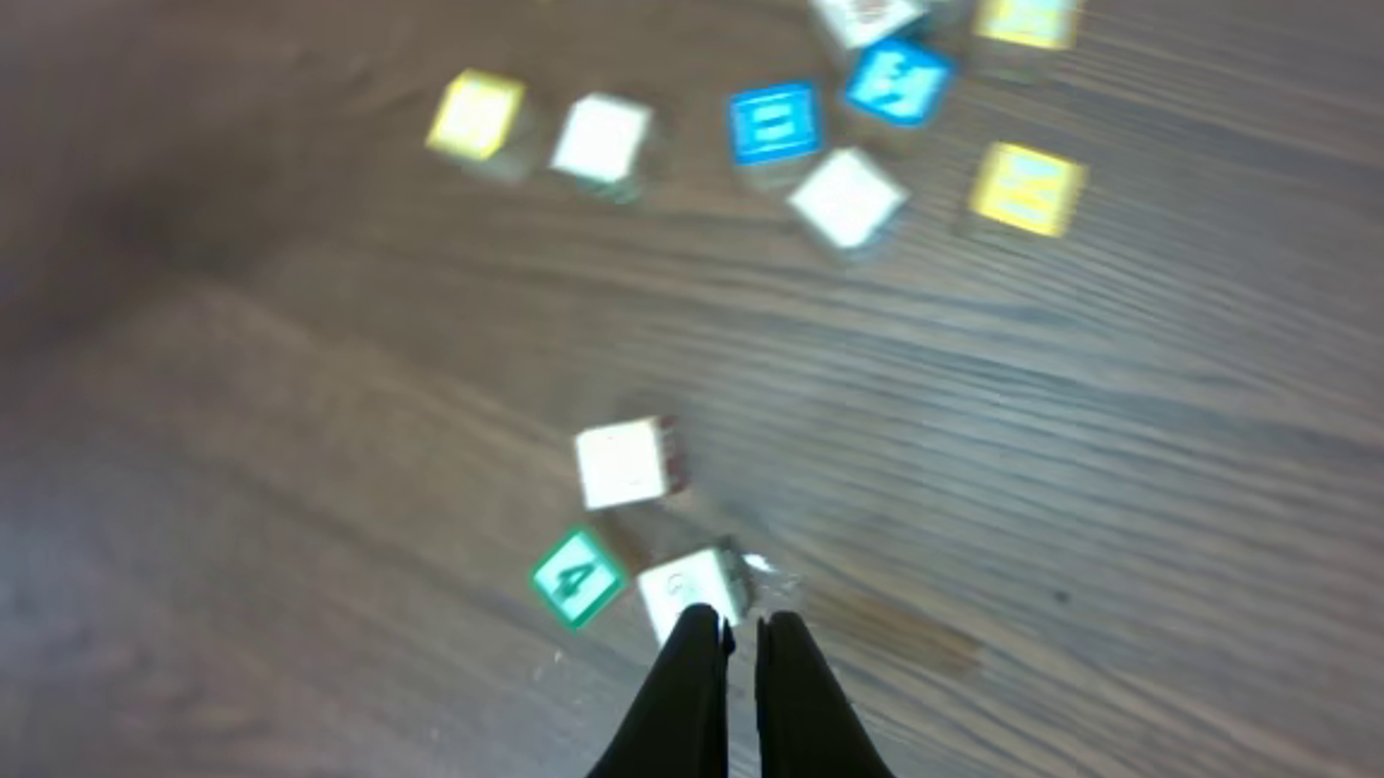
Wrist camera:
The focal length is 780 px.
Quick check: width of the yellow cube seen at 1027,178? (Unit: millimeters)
34 millimeters
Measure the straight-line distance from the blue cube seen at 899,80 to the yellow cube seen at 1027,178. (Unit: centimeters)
6.1 centimeters
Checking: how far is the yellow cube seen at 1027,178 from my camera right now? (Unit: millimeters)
286 millimeters
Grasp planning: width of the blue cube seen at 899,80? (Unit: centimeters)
3.4 centimeters
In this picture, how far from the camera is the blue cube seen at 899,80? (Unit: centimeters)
29.7 centimeters
